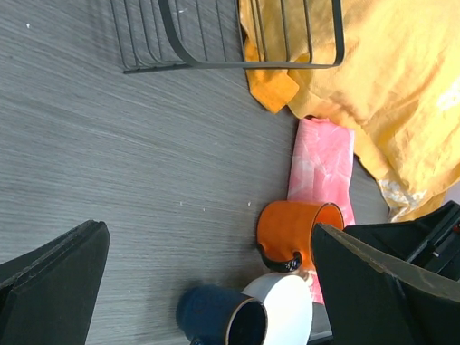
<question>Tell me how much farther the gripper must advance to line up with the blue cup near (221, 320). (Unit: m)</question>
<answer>0.033 m</answer>
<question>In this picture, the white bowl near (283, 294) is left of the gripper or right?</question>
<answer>right</answer>
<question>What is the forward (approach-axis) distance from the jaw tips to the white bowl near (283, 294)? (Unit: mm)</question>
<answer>84 mm</answer>
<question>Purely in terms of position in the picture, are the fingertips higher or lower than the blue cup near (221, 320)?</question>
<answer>higher</answer>
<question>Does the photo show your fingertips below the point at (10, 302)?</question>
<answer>no</answer>
